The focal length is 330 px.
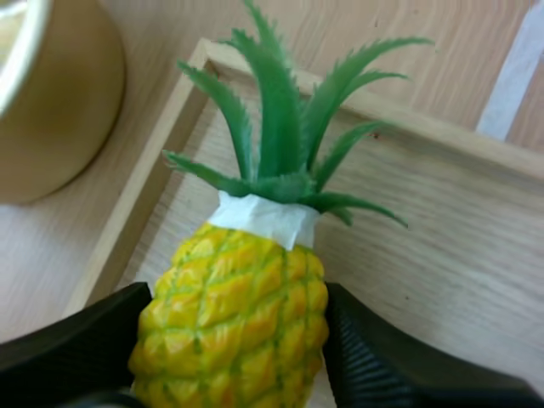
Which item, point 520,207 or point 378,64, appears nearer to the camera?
point 520,207

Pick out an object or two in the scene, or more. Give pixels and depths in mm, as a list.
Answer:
- tray floor (424, 237): 132 mm

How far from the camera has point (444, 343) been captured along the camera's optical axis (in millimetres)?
126

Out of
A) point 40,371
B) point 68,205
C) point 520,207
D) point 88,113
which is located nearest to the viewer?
point 40,371

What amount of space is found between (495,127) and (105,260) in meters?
0.175

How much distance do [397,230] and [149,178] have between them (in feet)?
0.355

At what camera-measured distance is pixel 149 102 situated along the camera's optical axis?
0.578 feet

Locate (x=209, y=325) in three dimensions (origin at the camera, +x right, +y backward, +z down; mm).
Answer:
(-15, -78, 28)

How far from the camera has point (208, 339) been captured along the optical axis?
0.252 feet

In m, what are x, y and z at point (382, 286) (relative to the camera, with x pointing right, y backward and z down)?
(0.044, -0.133, 0.032)

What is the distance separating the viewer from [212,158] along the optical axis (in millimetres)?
156

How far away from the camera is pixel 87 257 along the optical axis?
170 millimetres

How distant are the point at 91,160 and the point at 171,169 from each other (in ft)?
0.170

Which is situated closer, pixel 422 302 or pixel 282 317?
pixel 282 317

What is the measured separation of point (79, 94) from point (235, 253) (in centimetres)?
11.1

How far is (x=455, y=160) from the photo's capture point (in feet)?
0.422

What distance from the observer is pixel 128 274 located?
0.155 meters

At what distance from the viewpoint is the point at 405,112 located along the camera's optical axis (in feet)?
0.419
